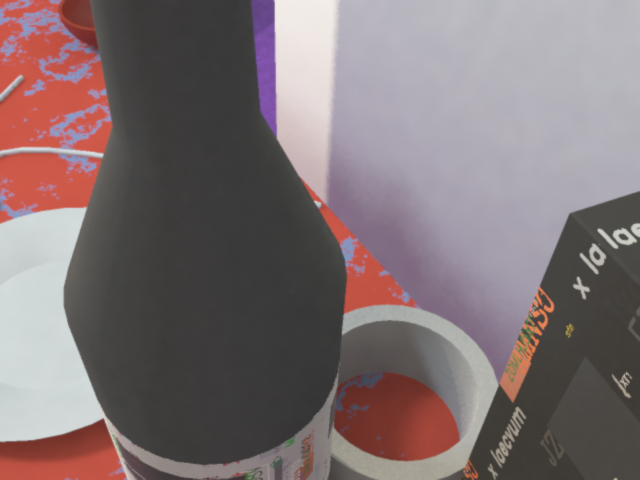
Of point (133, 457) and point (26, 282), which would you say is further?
point (26, 282)

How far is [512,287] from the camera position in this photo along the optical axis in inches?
31.65

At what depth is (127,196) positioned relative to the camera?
0.479 ft

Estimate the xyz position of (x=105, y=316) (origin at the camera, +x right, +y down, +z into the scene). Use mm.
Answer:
(-50, 18, 160)

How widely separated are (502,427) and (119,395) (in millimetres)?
146

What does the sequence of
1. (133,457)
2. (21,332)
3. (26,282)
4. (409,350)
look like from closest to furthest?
(133,457) < (409,350) < (21,332) < (26,282)

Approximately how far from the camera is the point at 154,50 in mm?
122

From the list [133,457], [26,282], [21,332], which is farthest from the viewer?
[26,282]

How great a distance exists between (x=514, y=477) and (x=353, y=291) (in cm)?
18.6

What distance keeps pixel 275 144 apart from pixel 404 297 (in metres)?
0.279

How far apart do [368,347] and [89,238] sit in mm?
228

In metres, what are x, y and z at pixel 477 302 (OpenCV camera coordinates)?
(0.201, 0.080, 0.878)

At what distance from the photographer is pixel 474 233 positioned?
32.57 inches

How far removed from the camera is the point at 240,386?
0.163 m

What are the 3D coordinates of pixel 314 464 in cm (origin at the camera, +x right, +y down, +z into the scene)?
(-0.2, 7.3, 22.3)

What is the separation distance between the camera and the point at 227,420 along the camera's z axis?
0.565 ft

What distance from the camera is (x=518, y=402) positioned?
0.778 feet

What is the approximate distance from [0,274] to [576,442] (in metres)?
0.343

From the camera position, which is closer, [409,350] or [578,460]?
[578,460]

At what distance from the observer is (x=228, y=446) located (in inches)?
7.16

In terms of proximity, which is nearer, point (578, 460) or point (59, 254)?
point (578, 460)

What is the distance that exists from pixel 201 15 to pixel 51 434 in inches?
10.99

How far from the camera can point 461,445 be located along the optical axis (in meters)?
0.305
